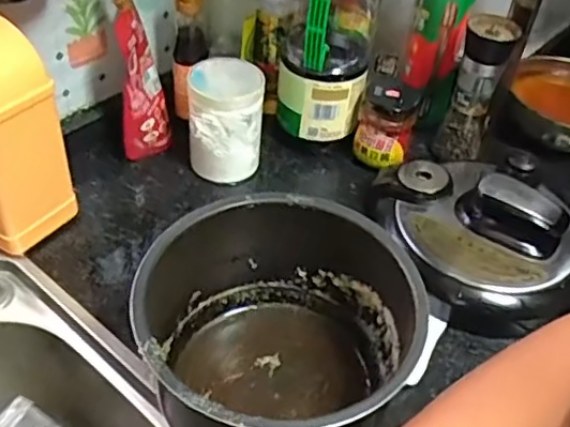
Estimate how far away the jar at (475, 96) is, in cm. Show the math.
Opposite edges: (498, 16), (455, 160)
Physical size ≈ 17.9 cm
Size in the image = √((498 - 455)² + (160 - 16)²) = 150 px
Focal length ≈ 650 px
Distance = focal length × physical size / size in the image = 650 × 17.9 / 150 = 77.6 cm
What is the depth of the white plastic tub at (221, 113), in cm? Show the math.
Opposite edges: (227, 57), (227, 185)
Physical size ≈ 14.8 cm
Size in the image = 185 - 57 = 128 px
Distance = focal length × physical size / size in the image = 650 × 14.8 / 128 = 75.2 cm
